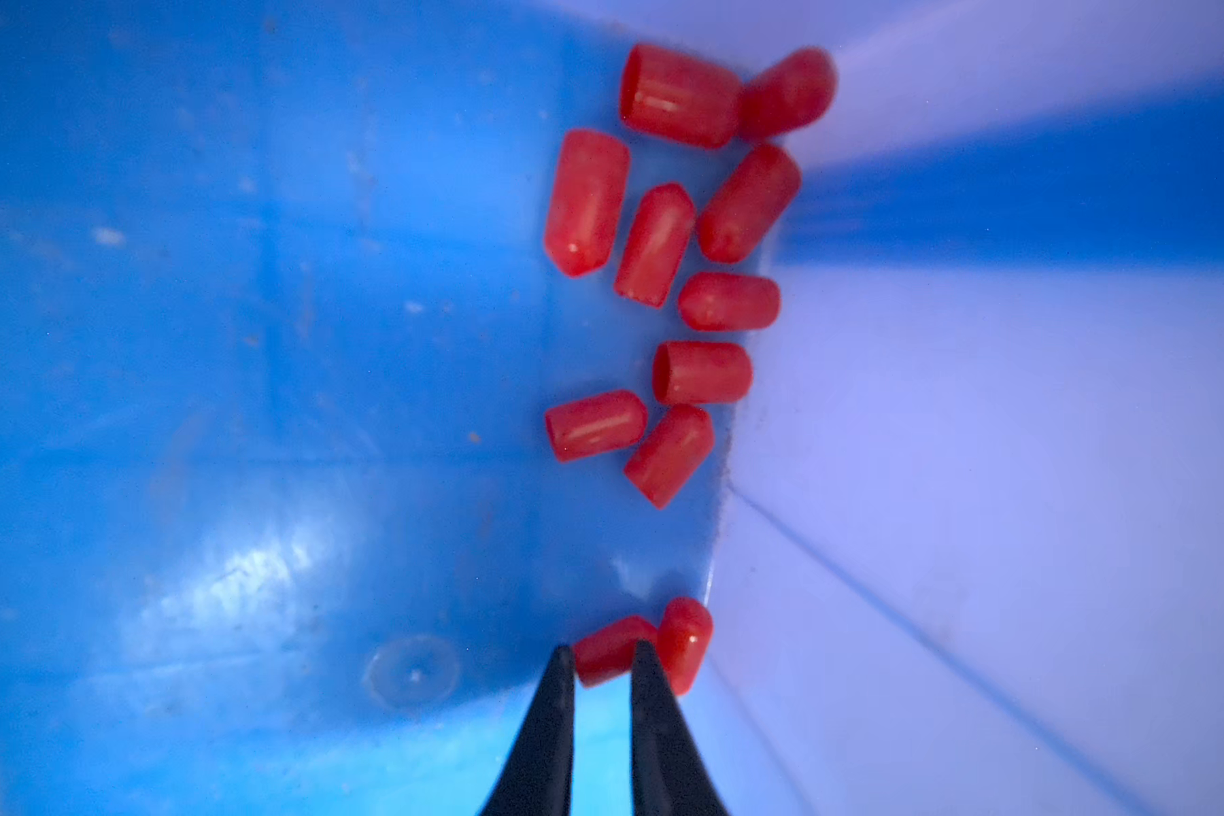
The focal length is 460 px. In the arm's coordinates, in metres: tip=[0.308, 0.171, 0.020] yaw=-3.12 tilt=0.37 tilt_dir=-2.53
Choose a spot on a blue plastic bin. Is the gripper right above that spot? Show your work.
Blue plastic bin: pixel (296, 551)
Where the gripper would land: (606, 658)
Error right in the image ≈ -0.053 m
Error up in the image ≈ 0.031 m
Image right, in the arm's axes = (cos(yaw), sin(yaw)) = (cos(-3.12), sin(-3.12)) = (-1.000, -0.022)
Image up, in the arm's axes = (-sin(yaw), cos(yaw)) = (0.022, -1.000)
Move = error right * image right + error up * image up = -0.053 * (-1.000, -0.022) + 0.031 * (0.022, -1.000) = (0.054, -0.030) m
Target = tip + move = (0.308, 0.171) + (0.054, -0.030) = (0.362, 0.141) m
Length of the move = sqrt(0.054^2 + (-0.030)^2) = 0.062 m
Lined up (within 0.02 m)? 0.062 >= 0.02, so no
